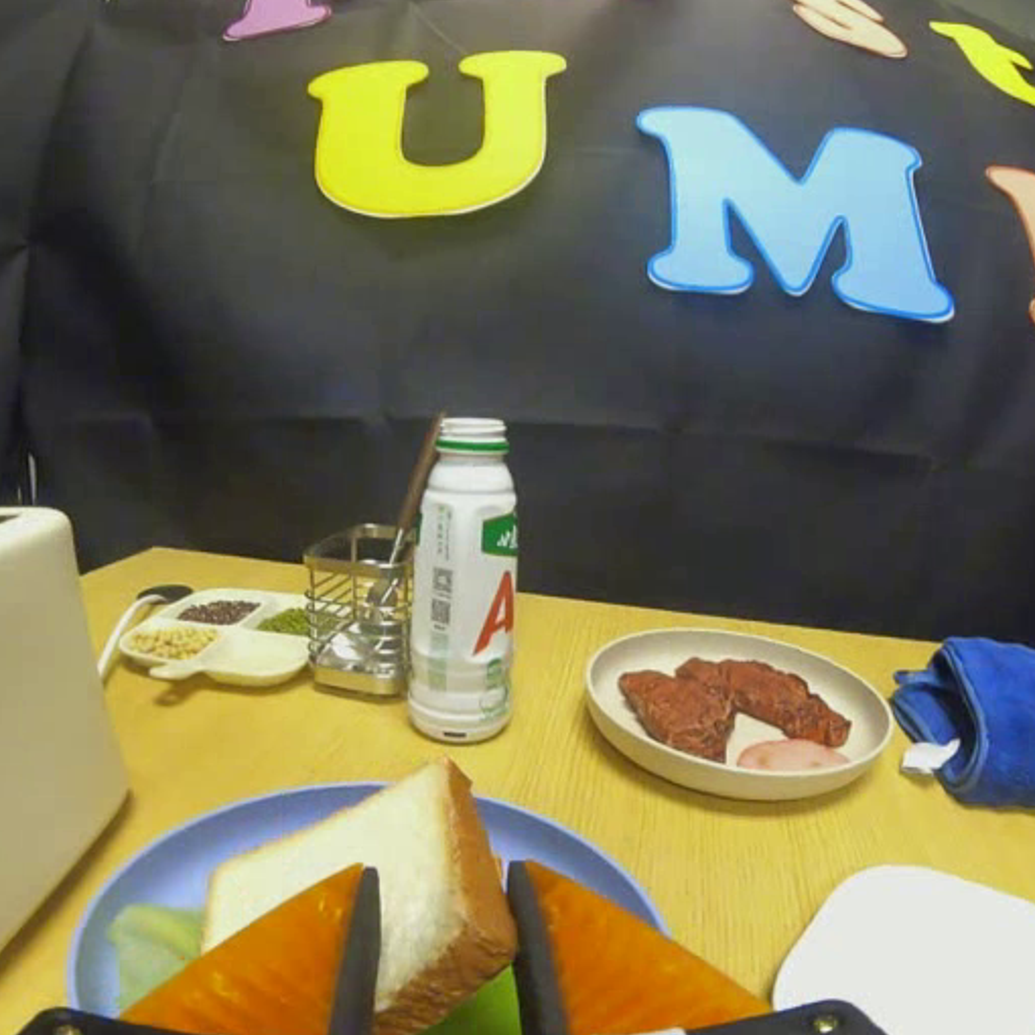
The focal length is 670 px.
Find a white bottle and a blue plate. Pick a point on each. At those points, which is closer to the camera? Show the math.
White bottle: at (465, 587), depth: about 37.1 cm
Blue plate: at (189, 845), depth: about 23.7 cm
Depths: 23.7 < 37.1
Answer: blue plate
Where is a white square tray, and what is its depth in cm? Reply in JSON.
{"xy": [930, 973], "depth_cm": 17.3}
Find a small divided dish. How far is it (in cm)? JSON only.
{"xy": [222, 634], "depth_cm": 52.5}
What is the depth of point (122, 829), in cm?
29.6
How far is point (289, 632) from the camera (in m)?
0.541
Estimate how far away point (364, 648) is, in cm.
46.5
